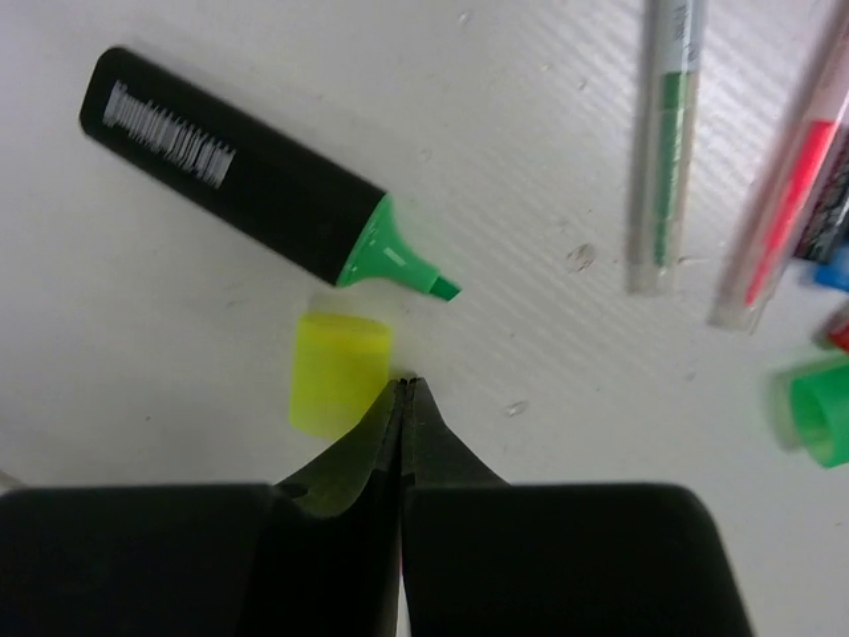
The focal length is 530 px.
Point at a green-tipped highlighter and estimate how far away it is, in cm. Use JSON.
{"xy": [320, 215], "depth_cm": 12.2}
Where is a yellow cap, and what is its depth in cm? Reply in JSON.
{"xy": [340, 372], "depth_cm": 14.7}
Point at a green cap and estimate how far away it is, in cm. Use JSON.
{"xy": [817, 394], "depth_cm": 13.7}
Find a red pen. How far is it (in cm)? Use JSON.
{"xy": [783, 219], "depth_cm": 12.8}
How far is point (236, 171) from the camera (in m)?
0.122
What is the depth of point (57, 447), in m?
0.162
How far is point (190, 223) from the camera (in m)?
0.140
